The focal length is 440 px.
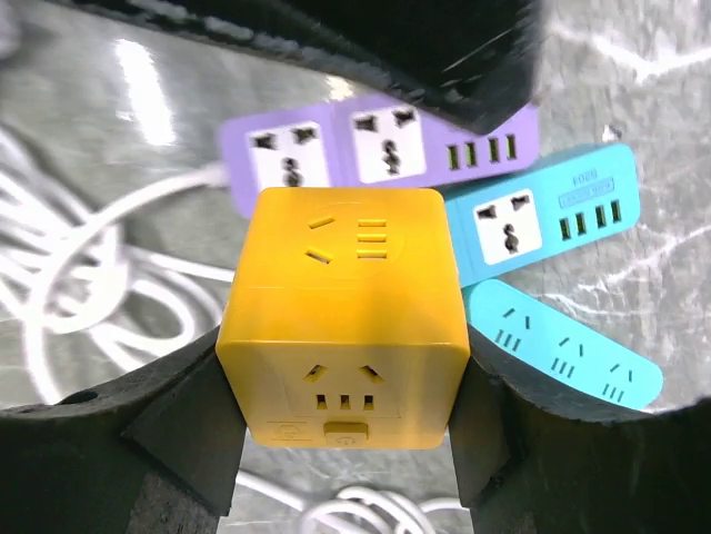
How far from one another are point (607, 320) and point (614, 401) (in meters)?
0.054

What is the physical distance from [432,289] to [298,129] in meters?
0.132

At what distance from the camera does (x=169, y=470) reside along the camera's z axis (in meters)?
0.081

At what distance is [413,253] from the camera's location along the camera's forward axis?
0.114 m

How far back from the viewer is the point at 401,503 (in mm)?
286

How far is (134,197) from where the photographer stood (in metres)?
0.213

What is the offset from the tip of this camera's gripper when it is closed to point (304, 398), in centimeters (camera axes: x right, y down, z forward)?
(-1.0, 1.6, -3.8)

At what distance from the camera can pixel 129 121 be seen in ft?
0.732

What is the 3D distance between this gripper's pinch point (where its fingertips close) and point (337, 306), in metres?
0.047

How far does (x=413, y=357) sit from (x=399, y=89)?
59 mm

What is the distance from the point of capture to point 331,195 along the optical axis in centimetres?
13.1

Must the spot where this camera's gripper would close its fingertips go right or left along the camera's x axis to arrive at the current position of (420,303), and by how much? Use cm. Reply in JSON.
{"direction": "right", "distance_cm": 1.9}

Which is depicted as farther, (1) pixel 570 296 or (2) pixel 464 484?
(1) pixel 570 296

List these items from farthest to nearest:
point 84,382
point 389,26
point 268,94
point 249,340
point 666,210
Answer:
1. point 666,210
2. point 84,382
3. point 268,94
4. point 249,340
5. point 389,26

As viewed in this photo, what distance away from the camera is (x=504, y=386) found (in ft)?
0.272

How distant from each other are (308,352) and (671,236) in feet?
0.947

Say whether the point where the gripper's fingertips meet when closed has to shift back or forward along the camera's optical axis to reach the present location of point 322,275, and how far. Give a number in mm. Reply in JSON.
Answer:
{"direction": "back", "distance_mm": 41}

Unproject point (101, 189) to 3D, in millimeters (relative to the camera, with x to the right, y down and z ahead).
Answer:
(-139, -39, 229)

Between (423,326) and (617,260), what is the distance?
0.788 ft

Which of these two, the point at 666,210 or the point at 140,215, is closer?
the point at 140,215

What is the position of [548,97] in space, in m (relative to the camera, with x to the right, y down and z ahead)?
(0.107, -0.096, 0.251)

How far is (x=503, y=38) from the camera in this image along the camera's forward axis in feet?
0.209

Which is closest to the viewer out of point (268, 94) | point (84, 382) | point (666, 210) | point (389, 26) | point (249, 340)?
point (389, 26)

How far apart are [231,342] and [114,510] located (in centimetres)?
3.7

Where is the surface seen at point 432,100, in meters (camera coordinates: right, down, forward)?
(0.011, -0.026, 0.069)

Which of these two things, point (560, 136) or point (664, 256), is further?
point (664, 256)

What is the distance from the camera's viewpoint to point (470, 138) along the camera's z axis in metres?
0.220
